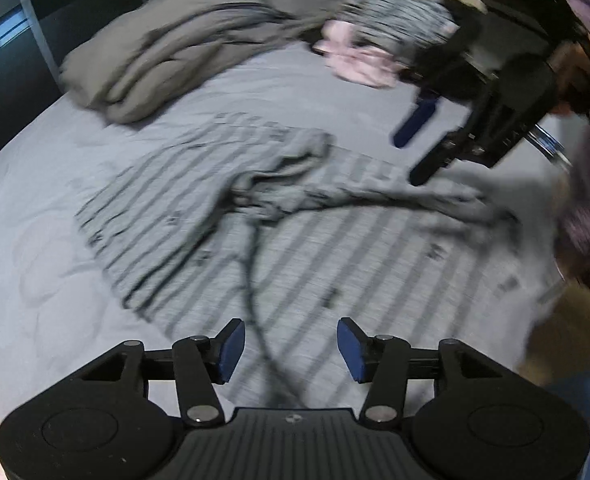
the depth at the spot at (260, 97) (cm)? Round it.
Somewhere near 51 centimetres.
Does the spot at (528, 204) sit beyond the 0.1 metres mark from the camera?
yep
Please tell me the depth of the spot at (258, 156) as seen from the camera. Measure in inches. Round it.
Maybe 13 inches.
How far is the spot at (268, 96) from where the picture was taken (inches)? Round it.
Close to 20 inches.
